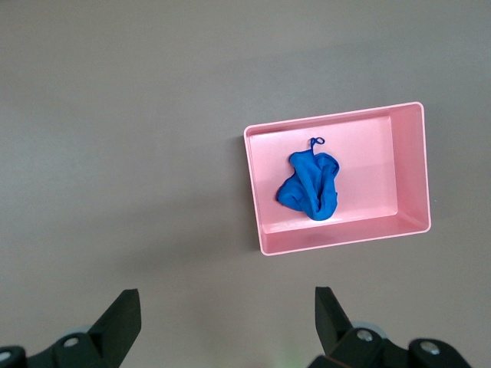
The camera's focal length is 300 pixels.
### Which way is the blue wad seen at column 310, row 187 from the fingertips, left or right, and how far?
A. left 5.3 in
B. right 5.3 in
B

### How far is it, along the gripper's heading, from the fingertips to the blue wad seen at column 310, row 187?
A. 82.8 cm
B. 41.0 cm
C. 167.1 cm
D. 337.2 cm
B

